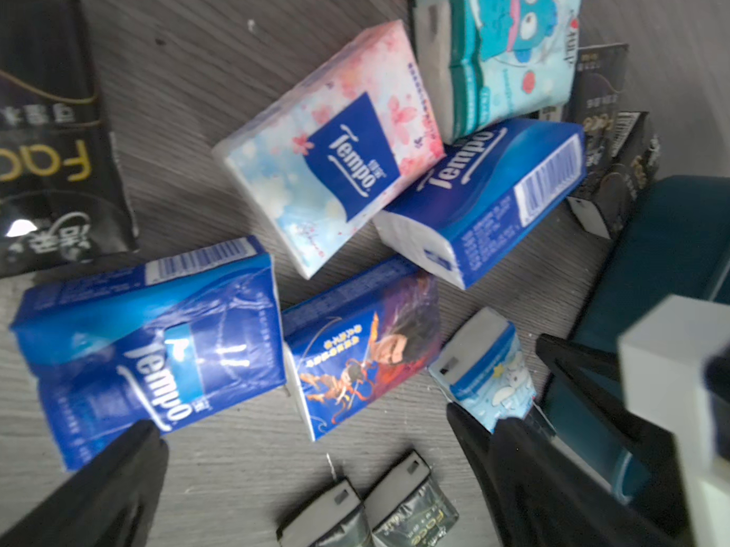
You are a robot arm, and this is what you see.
Q1. As pictured, are the gripper fingers to the right or the left of the blue packet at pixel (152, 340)?
A1. Right

Q2. Quick one: down or up in the image to get the gripper lined up with the blue packet?
A2. Up

Q3. would the gripper's fingertips end up beyond the blue packet after going 0.01 m forward?
A3. Nope

